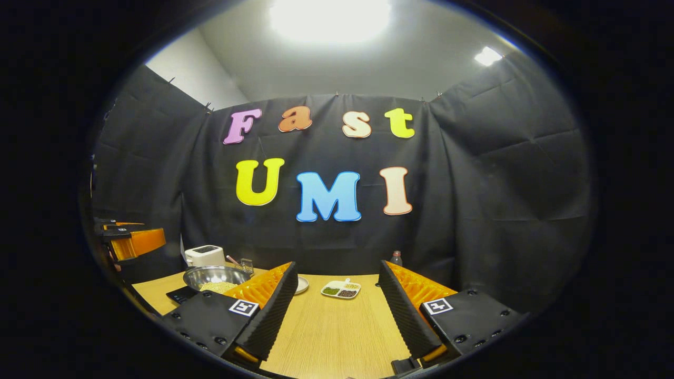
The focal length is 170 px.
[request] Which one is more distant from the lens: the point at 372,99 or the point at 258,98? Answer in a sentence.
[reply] The point at 258,98 is further.
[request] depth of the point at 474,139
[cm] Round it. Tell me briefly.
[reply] Somewhere near 64 centimeters.
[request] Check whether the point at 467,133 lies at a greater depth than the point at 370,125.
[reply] No
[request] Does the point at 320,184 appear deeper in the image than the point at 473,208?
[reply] Yes
